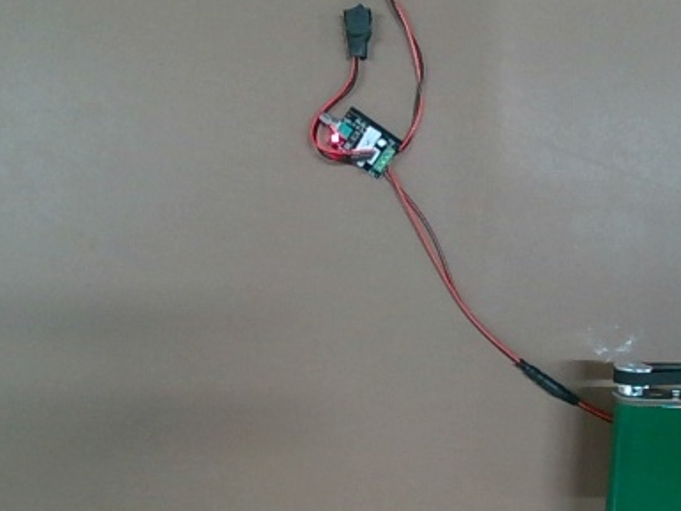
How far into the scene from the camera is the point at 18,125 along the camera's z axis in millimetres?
570

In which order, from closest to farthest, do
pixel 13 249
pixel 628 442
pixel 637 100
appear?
pixel 628 442
pixel 637 100
pixel 13 249

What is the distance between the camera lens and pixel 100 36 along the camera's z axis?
1.845 feet

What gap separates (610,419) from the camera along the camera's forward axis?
55.0cm

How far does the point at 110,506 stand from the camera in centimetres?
58.3

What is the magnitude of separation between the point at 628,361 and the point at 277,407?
29.4 centimetres

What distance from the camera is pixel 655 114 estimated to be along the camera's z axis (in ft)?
1.767

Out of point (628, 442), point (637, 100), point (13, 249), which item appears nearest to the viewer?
point (628, 442)

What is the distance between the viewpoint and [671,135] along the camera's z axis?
53.8 centimetres

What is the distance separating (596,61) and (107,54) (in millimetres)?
385

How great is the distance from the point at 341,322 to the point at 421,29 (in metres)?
0.240

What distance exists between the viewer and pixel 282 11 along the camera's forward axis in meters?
0.553

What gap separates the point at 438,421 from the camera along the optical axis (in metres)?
0.562

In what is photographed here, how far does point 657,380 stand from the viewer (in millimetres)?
490

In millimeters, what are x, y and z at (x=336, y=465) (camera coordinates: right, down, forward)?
(-3, 177, 570)

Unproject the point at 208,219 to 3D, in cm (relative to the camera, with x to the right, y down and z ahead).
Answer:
(-10.5, -2.8, 56.5)

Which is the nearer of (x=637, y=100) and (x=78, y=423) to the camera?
(x=637, y=100)

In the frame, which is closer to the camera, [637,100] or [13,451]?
[637,100]

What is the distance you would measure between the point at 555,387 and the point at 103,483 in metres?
0.389

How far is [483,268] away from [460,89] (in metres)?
0.143

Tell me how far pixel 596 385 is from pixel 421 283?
0.170 meters

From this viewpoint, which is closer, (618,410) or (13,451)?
(618,410)

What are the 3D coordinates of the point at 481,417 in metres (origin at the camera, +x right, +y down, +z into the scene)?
(0.118, 0.136, 0.560)
